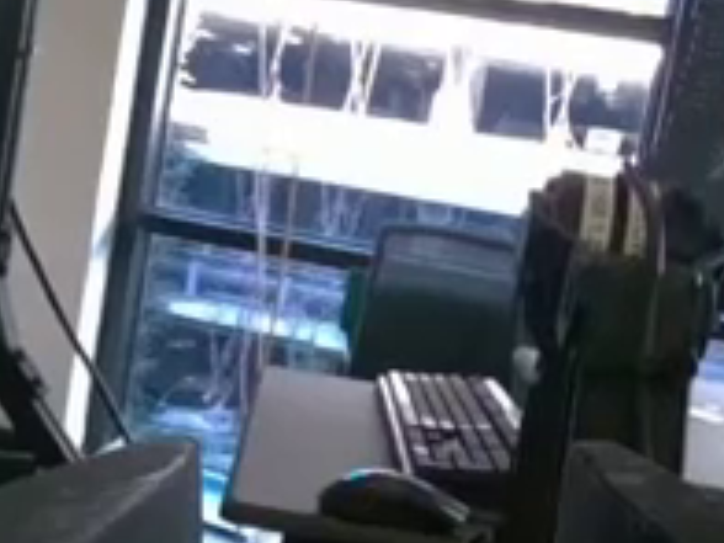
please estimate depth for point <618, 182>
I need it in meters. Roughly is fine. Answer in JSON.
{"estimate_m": 0.51}
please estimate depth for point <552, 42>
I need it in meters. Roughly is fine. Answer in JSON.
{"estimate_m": 3.54}
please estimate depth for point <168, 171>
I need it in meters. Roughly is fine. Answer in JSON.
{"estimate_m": 3.67}
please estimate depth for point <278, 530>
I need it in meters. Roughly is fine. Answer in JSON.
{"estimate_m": 1.02}
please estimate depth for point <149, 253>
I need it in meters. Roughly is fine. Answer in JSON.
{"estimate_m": 3.70}
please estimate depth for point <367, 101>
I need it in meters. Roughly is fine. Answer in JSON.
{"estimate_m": 3.60}
